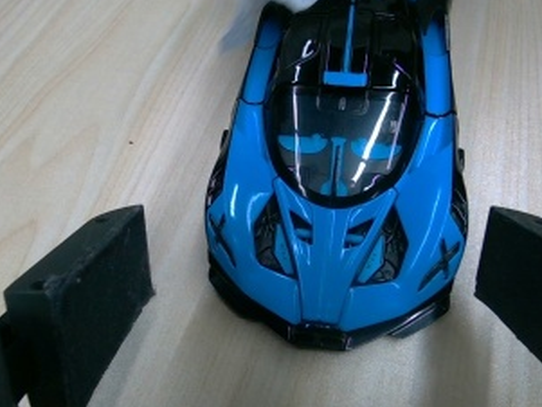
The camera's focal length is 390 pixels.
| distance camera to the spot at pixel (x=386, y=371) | 4 inches |
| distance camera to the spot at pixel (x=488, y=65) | 6 inches |
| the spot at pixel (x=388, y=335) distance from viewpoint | 4 inches |
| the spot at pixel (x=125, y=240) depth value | 3 inches |
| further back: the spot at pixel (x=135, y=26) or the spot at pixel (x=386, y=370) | The spot at pixel (x=135, y=26) |
